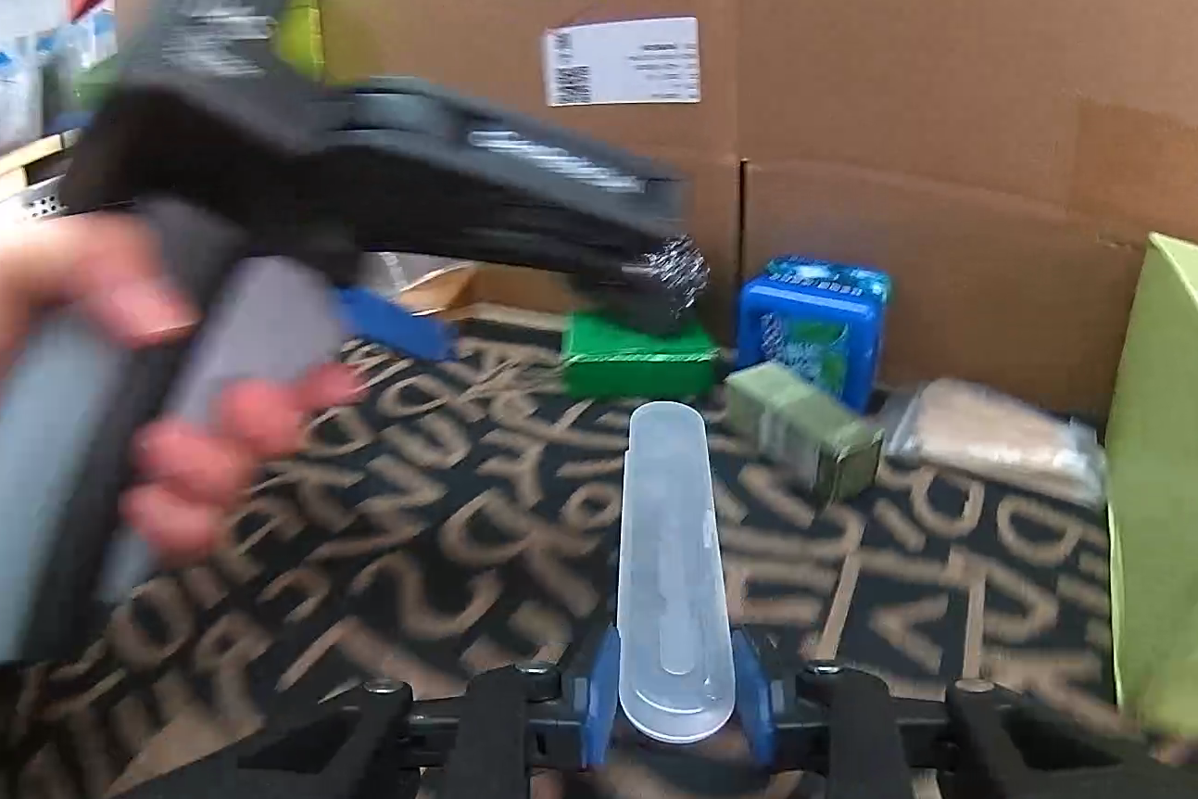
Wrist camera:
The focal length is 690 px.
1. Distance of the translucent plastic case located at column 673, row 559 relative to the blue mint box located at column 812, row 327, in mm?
141 mm.
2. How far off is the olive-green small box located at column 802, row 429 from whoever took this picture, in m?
0.227 m.
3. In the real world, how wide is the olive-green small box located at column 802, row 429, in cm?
3.0 cm.
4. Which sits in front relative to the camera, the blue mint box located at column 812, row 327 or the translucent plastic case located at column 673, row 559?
The translucent plastic case.
